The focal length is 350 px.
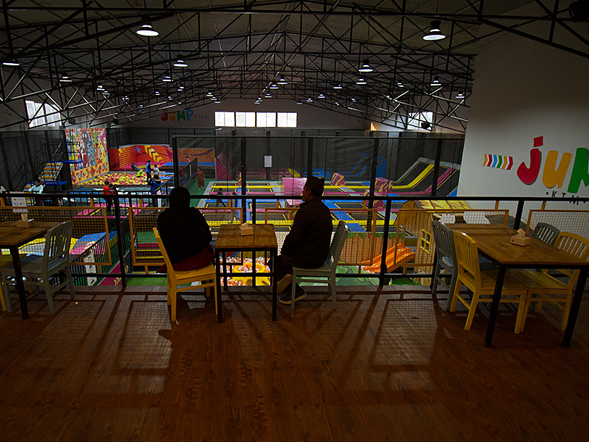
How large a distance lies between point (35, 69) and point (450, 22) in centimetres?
1493

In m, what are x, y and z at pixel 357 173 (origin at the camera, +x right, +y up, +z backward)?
(2.28, 1.76, -13.07)

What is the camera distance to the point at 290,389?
2192 millimetres

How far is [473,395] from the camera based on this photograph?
2.26 meters

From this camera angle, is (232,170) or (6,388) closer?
(6,388)

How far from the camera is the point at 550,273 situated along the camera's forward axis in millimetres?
3985

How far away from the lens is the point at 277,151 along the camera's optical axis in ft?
48.1

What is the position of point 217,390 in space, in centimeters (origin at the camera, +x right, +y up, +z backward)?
(-48, -106, -214)

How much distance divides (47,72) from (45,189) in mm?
4621

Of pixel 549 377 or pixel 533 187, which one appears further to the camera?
pixel 533 187

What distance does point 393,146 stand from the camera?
48.0ft

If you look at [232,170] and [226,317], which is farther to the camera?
[232,170]

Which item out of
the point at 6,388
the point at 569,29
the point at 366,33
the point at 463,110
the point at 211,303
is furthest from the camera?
the point at 463,110

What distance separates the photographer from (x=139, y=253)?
19.5 ft

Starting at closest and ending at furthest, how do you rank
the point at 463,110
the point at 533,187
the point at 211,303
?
the point at 211,303
the point at 533,187
the point at 463,110

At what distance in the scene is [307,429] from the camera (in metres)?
1.92

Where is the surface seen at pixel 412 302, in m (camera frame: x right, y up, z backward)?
(1.11, -0.77, -3.42)

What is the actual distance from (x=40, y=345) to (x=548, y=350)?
3790 millimetres

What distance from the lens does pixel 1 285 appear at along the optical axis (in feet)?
9.20

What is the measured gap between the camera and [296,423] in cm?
196

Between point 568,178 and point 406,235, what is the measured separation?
3674 millimetres

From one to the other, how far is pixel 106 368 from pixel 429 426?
80.7 inches

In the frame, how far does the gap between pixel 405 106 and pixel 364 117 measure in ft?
11.3
